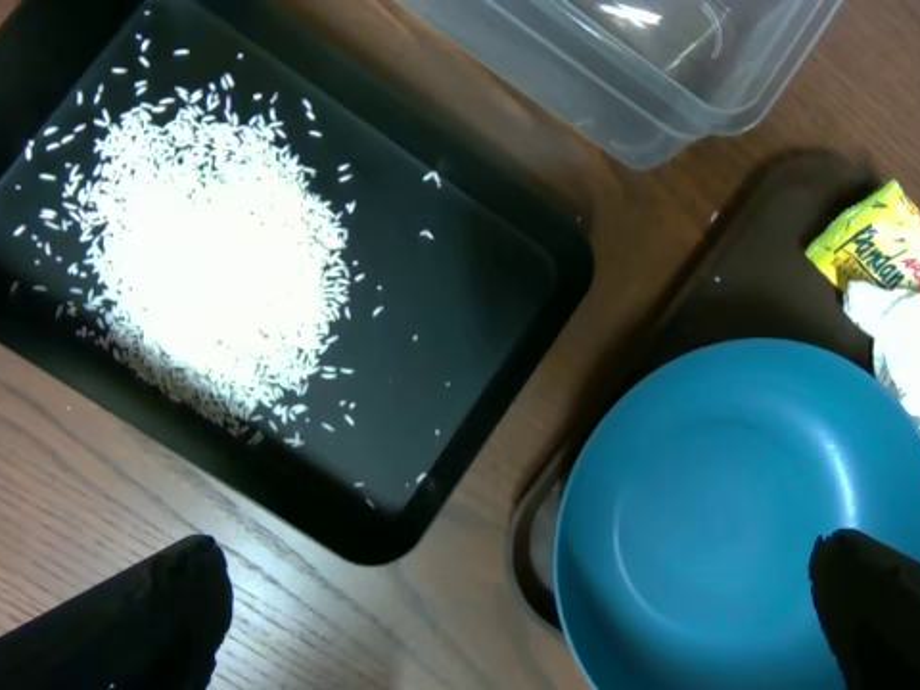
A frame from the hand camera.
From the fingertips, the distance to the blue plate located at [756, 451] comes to 0.280m.
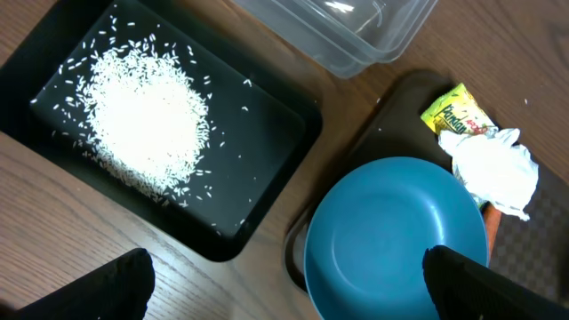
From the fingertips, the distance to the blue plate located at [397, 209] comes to 0.280m.
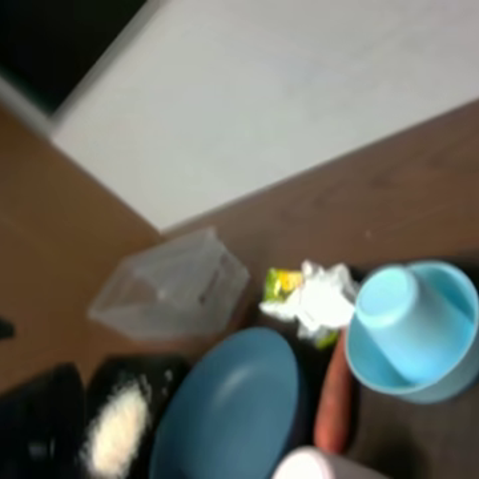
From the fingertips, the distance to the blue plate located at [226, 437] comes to 0.418m.
